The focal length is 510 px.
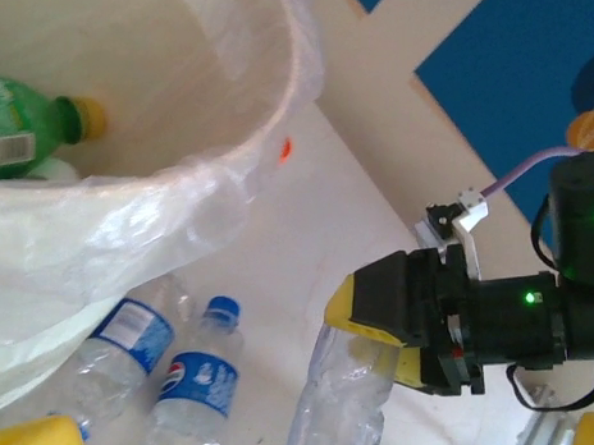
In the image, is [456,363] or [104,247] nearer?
[104,247]

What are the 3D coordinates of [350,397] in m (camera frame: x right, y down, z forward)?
(0.033, 0.107, 0.300)

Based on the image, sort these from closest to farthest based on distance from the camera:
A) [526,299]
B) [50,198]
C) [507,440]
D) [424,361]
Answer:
[50,198] < [526,299] < [424,361] < [507,440]

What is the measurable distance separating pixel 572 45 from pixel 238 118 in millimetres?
545

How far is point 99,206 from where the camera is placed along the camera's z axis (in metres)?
0.127

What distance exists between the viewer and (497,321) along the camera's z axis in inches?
11.59

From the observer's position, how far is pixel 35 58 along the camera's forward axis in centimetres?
34.9

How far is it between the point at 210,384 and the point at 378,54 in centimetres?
57.7

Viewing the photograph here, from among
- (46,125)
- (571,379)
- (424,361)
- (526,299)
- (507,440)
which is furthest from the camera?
(571,379)

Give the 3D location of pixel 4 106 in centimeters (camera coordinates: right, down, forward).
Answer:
(-16.3, -6.4, 29.1)

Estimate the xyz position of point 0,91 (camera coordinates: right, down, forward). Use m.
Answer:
(-0.166, -0.073, 0.293)

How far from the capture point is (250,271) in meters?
0.535

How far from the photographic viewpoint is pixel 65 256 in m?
0.127

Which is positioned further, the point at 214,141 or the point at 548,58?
the point at 548,58

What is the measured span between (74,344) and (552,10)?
2.087 ft

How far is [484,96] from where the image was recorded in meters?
0.687

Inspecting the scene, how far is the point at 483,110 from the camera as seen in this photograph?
0.693m

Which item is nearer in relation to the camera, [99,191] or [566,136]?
[99,191]

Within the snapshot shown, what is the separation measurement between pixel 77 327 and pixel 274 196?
0.399 meters

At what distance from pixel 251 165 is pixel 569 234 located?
190mm

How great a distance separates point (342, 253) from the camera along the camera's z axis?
24.88 inches

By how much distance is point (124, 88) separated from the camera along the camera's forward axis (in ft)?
1.111

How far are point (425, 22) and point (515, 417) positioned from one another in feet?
1.826
